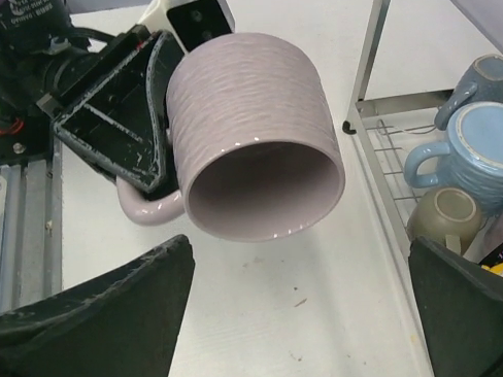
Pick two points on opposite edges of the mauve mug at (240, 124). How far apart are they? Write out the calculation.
Physical size ≈ 11.9 cm
Edges: (221, 237), (257, 33)
Size in pixels = √((257 − 221)² + (237 − 33)²) = 207 px
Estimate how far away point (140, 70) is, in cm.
26.6
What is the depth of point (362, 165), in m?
0.53
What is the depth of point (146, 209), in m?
0.22
